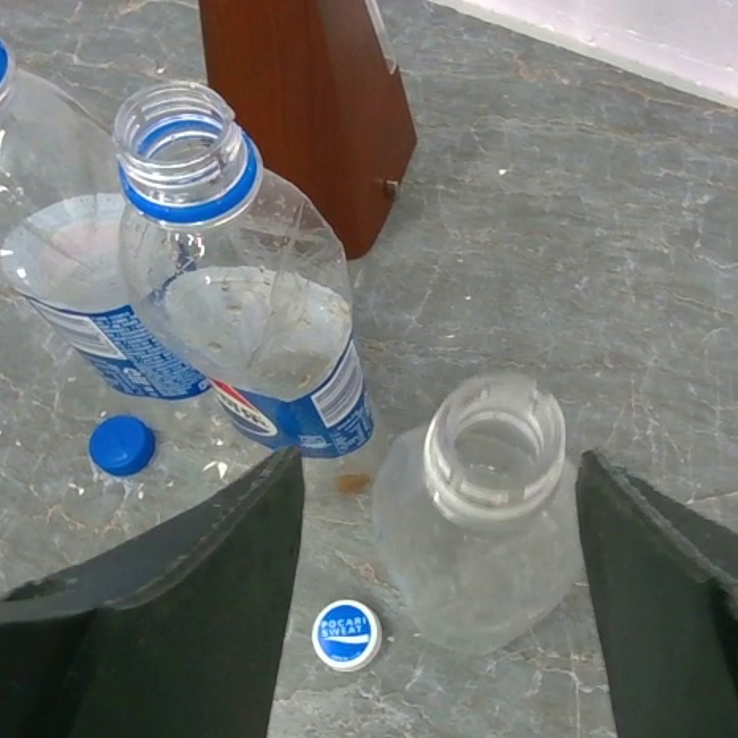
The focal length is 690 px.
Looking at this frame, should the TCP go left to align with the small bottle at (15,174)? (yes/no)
yes
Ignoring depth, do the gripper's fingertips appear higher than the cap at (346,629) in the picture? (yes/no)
yes
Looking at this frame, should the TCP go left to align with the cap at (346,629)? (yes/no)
yes
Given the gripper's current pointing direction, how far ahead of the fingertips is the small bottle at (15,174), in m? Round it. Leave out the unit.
0.08
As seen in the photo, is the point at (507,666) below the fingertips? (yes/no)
yes
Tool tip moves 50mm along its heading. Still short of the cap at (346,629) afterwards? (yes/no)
no
